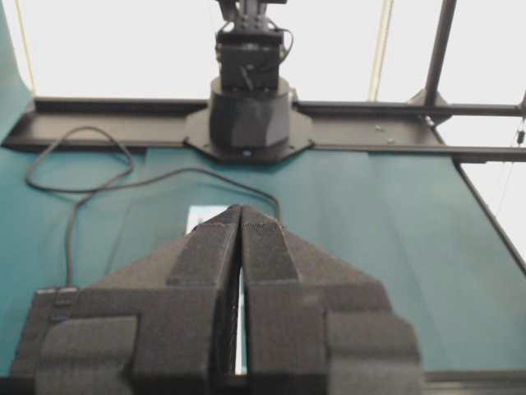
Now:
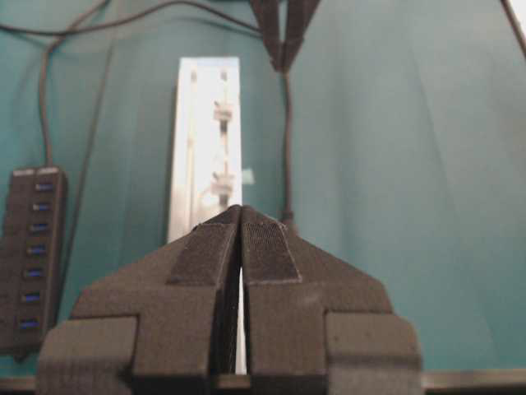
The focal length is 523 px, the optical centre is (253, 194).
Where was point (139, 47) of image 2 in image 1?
[154, 203]
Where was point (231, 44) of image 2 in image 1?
[233, 201]
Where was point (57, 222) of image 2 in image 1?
hidden
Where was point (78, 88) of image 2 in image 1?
[100, 232]
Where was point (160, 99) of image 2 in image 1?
[171, 240]
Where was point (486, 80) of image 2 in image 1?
[454, 227]
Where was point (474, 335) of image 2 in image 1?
out of view
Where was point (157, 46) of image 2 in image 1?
[170, 203]
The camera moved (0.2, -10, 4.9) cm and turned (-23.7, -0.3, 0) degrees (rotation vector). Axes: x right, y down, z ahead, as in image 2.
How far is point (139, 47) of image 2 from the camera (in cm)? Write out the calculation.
Match in image 1: (154, 203)
Lens distortion: small
With the camera's turn undone = (154, 203) rotated by (23.7, 0.3, 0) degrees = (149, -25)
Parallax in y = -25 - 47 = -72 px
Pixels from centre = -25 - 194 = -219 px
Depth = (focal length * move down - pixels from centre * move ahead) / parallax = (523 * (-10) - (-219) * 4.9) / (-72) = (-5230 - (-1073.1)) / (-72) = -4156.9 / (-72) = 57.7 cm
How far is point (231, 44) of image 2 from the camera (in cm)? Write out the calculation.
Match in image 1: (233, 201)
Lens distortion: small
With the camera's turn undone = (233, 201) rotated by (23.7, 0.3, 0) degrees = (234, -27)
Parallax in y = -27 - 44 = -71 px
Pixels from centre = -27 - 194 = -221 px
Depth = (focal length * move down - pixels from centre * move ahead) / parallax = (523 * (-10) - (-221) * 4.9) / (-71) = (-5230 - (-1082.9)) / (-71) = -4147.1 / (-71) = 58.4 cm
